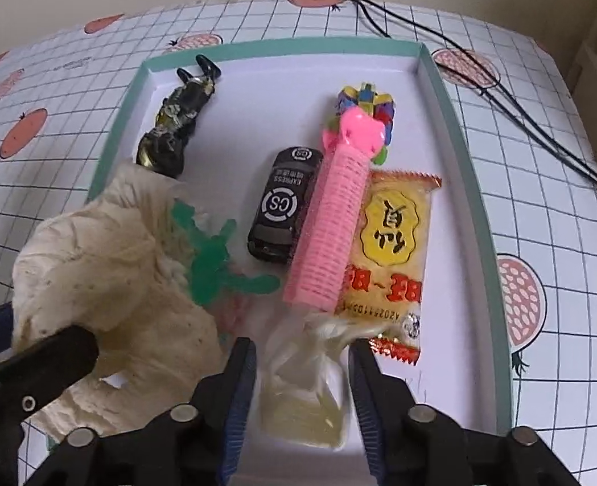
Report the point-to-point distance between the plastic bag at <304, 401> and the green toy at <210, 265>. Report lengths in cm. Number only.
7.9

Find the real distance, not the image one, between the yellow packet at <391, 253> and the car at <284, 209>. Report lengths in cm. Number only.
5.6

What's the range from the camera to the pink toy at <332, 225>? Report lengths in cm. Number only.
15.9

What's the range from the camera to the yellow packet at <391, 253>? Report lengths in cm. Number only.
16.3

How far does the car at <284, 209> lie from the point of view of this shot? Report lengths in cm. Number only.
17.2

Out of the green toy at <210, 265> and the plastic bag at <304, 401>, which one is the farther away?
green toy

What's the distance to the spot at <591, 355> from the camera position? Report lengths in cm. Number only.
15.6

